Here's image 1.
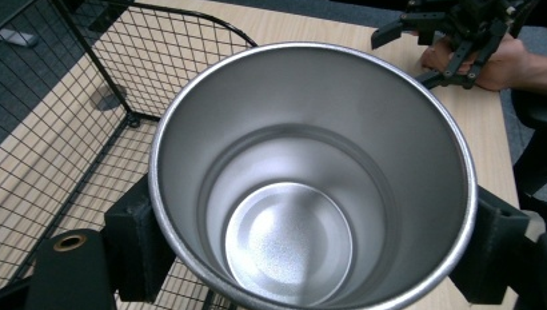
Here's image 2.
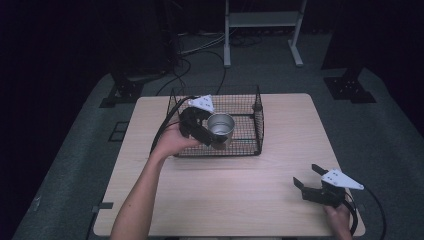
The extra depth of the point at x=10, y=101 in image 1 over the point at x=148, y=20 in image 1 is 66.9 cm.
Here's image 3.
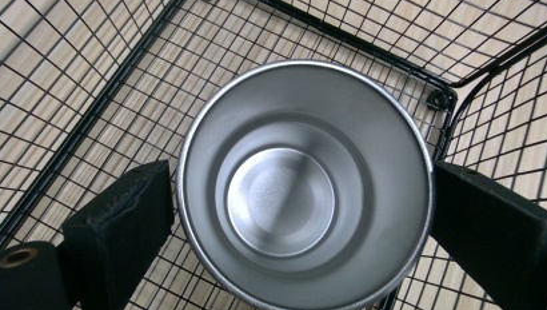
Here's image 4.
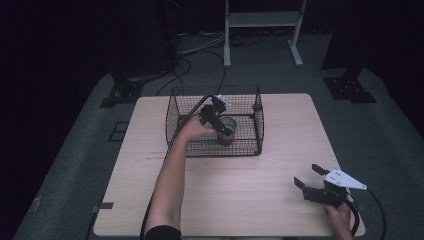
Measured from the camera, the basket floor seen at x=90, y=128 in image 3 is 17.7 cm away.
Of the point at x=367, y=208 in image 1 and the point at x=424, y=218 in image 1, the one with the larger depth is the point at x=367, y=208 in image 1.
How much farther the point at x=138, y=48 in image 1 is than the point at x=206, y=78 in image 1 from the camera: 38.5 cm.
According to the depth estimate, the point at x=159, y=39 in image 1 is 46.2 cm from the camera.
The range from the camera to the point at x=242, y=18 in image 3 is 20.4 cm.
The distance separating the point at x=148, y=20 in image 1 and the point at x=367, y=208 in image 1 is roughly 52.1 cm.
